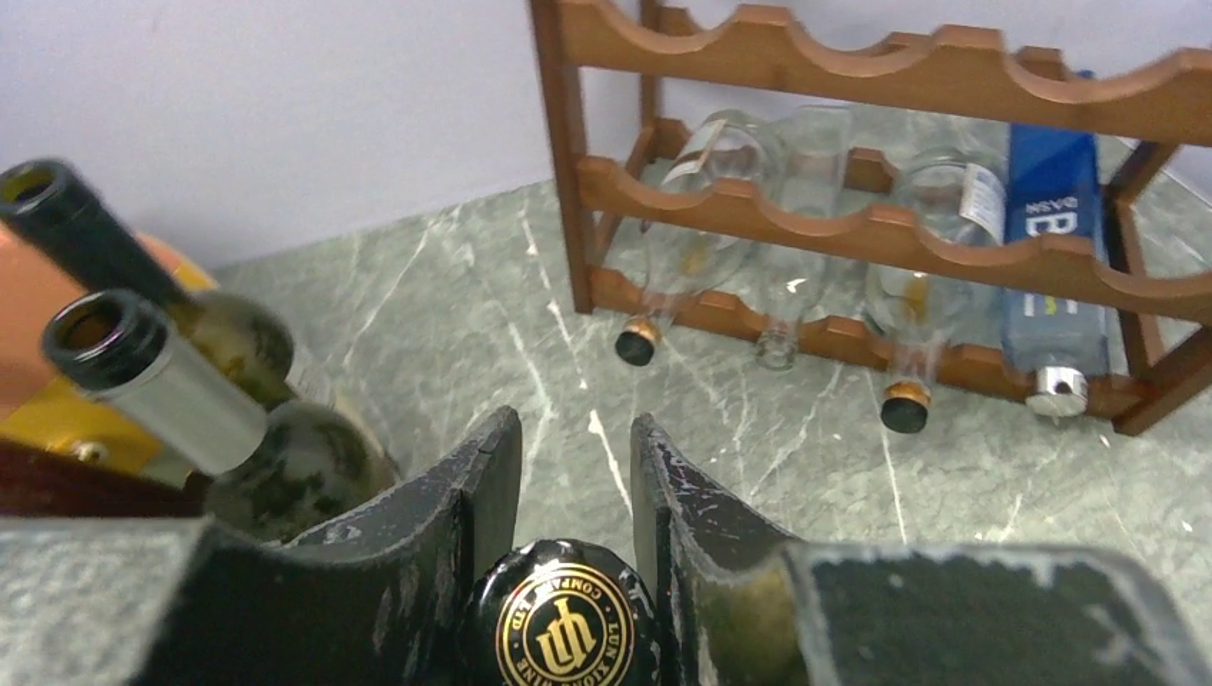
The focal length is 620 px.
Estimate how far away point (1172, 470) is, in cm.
42.1
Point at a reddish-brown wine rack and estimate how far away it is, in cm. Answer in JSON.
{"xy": [759, 53], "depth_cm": 30.9}
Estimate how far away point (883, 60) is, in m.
0.299
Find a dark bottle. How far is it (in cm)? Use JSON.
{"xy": [558, 628], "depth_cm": 8.5}
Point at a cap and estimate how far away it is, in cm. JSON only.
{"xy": [1058, 399], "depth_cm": 41.3}
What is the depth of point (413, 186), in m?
0.597
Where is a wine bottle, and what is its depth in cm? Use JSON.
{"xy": [296, 468], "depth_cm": 24.0}
